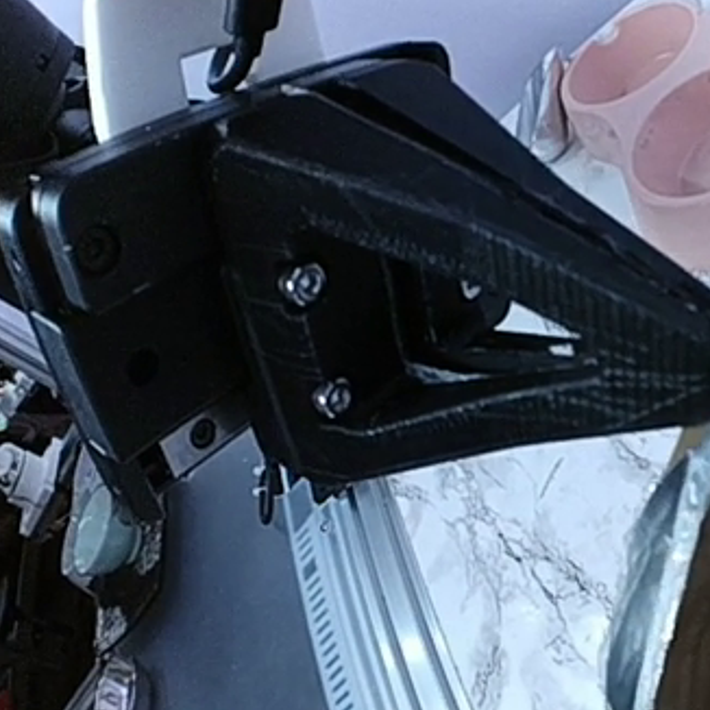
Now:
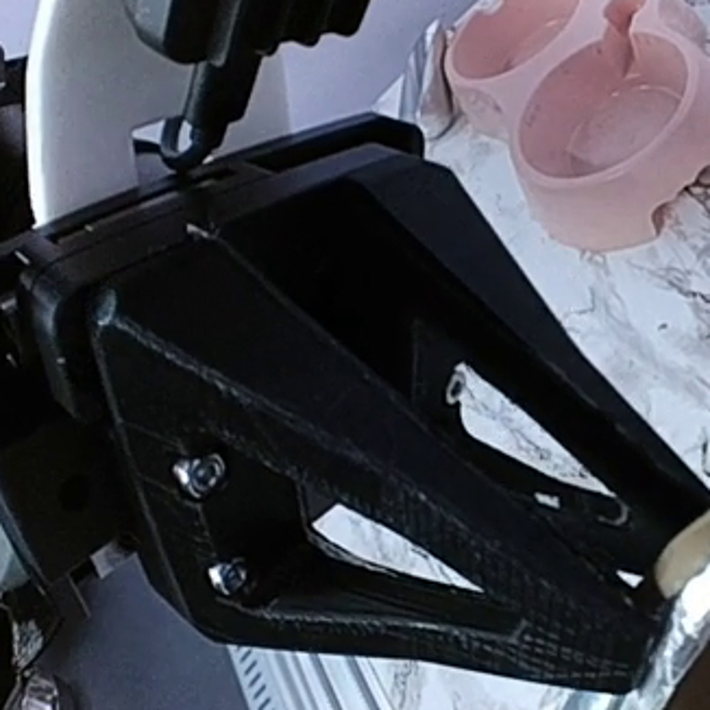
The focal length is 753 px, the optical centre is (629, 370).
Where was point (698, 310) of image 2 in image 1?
out of view
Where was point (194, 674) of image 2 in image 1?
[276, 667]
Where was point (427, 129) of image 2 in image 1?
[543, 153]
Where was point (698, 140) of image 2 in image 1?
out of view
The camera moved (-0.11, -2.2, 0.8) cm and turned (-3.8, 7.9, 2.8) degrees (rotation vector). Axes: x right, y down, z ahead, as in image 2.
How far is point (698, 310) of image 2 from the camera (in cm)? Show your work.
Same point in image 1: out of view, so can't triangulate
Depth ≈ 42.5 cm
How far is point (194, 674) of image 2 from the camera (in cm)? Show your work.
Same point in image 1: (276, 667)
Lens distortion: too large to triangulate
Depth ≈ 50.6 cm
